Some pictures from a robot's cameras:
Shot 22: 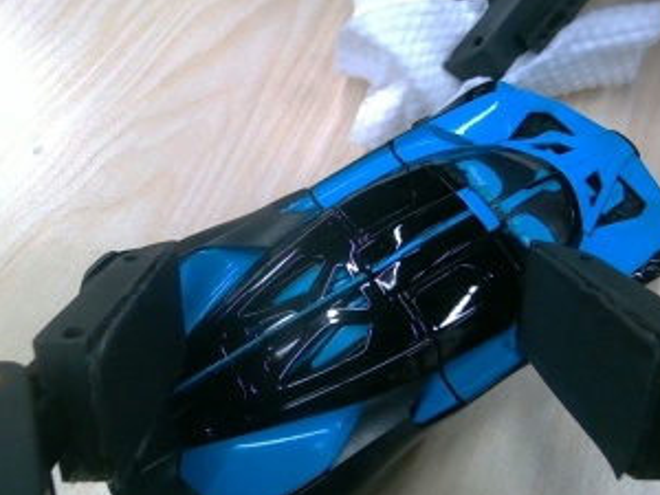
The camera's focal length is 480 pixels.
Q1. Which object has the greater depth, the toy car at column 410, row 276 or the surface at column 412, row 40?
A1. The surface at column 412, row 40

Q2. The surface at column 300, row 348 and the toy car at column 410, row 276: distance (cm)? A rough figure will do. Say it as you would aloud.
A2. Three centimetres

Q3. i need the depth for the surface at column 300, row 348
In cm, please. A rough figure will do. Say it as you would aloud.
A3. Nine centimetres

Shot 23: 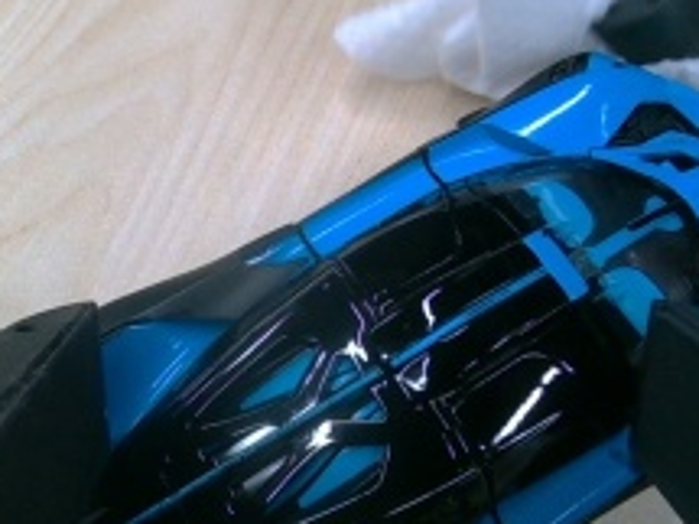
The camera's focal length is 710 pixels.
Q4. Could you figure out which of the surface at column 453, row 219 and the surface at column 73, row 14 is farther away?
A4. The surface at column 73, row 14

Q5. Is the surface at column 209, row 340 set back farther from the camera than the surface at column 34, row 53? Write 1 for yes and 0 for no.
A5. 0

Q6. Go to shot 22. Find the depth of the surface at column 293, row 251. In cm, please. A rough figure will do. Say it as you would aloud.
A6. Ten centimetres

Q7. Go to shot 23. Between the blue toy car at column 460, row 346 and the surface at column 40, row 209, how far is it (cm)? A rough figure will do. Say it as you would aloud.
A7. Nine centimetres

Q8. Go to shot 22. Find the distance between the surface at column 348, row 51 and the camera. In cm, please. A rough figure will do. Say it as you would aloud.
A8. Fifteen centimetres

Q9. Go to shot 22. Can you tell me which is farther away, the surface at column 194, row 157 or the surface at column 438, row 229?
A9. The surface at column 194, row 157

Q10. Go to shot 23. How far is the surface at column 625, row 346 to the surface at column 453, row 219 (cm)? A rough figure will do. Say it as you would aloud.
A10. Three centimetres

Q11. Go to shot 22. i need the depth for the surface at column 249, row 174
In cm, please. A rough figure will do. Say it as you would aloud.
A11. Fifteen centimetres

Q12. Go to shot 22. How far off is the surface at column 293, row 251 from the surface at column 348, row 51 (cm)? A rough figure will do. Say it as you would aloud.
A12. Eight centimetres

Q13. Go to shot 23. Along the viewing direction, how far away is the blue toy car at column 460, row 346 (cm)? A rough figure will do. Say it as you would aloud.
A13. Ten centimetres

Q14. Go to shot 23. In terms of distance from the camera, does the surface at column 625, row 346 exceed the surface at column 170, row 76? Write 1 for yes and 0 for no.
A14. 0

